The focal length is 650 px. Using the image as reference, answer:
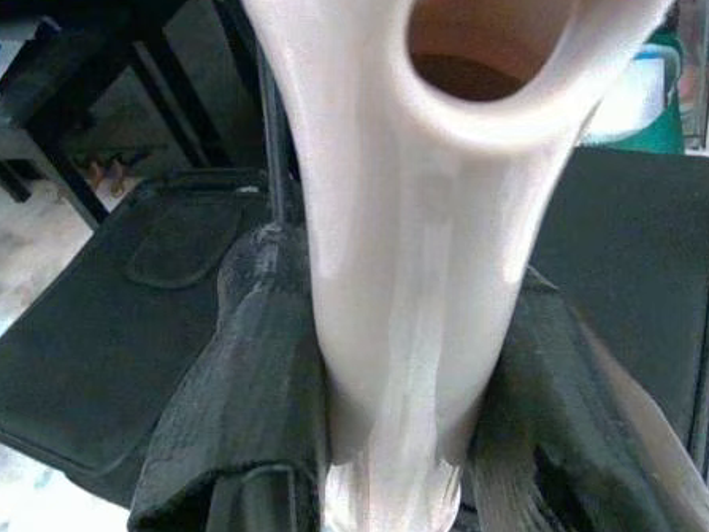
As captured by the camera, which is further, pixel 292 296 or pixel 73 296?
pixel 73 296

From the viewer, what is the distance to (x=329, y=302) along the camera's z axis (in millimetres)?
66

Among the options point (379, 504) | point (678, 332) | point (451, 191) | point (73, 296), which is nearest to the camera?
point (451, 191)

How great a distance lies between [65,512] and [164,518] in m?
1.08

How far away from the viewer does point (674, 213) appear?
0.53 meters

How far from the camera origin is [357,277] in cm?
6.1

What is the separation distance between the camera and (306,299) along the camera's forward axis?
0.07 meters

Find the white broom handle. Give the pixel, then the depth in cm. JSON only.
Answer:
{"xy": [417, 167], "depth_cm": 5.4}

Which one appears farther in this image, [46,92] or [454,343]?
[46,92]

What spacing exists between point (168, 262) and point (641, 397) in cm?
93.5

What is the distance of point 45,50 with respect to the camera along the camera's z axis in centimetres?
100.9

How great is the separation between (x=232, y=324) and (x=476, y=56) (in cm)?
3.8

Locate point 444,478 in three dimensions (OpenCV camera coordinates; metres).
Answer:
(0.012, 0.029, 0.090)

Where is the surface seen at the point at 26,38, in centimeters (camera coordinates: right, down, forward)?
(-52.7, -36.3, 99.8)

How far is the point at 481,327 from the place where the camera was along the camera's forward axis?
0.07 metres

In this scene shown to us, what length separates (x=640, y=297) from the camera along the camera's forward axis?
487 millimetres

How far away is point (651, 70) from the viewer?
89.2 centimetres
